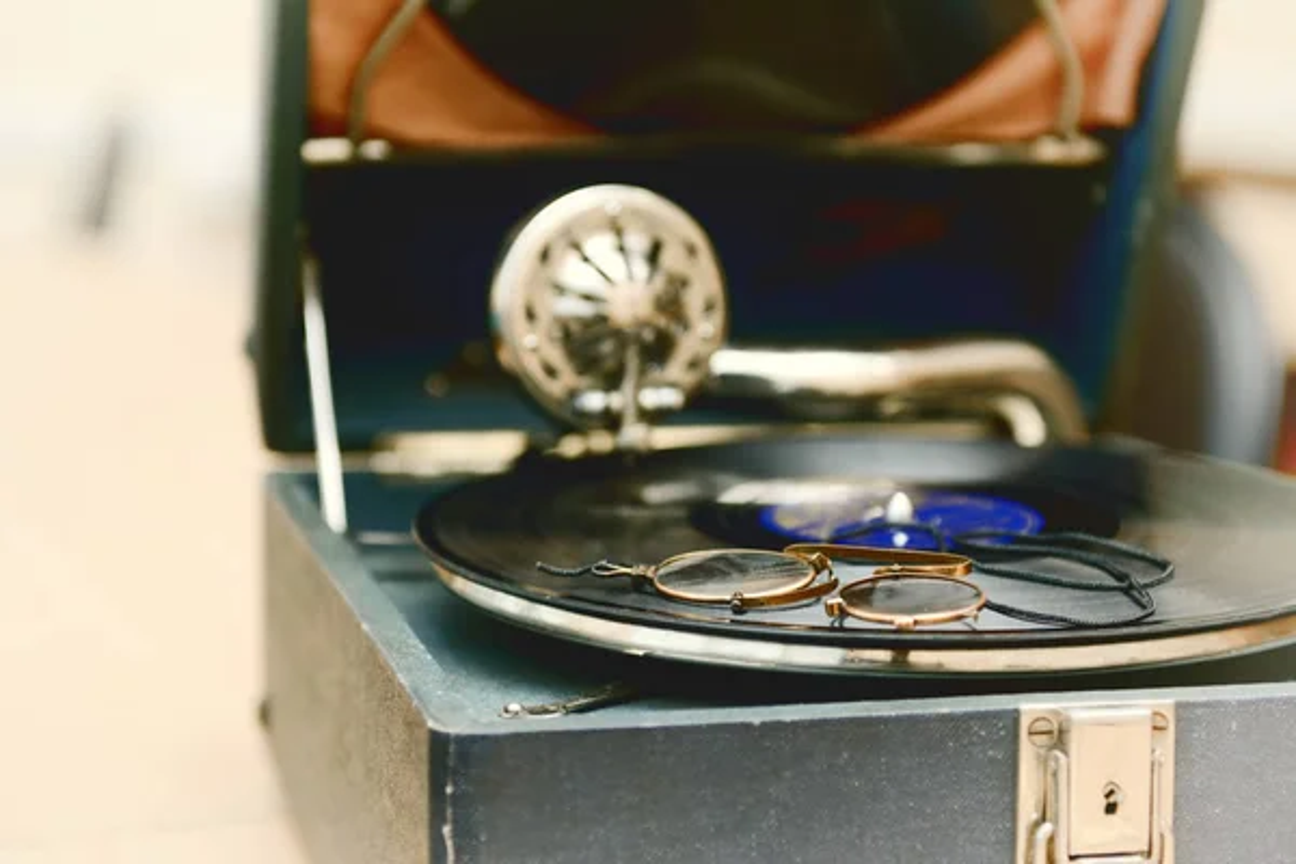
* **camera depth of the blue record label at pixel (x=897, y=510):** 26.6 inches
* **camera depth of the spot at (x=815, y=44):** 32.3 inches
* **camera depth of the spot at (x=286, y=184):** 30.2 inches
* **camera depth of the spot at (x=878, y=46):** 32.5 inches
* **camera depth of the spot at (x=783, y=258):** 34.9 inches
